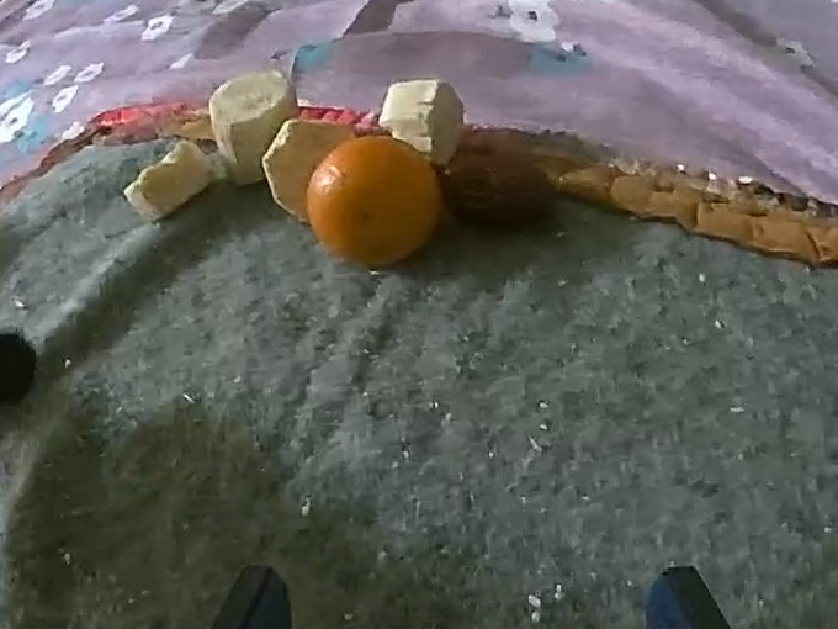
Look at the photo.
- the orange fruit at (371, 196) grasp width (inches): 1.3
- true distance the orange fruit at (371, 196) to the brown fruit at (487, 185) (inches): 1.3
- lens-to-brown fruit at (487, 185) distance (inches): 7.6
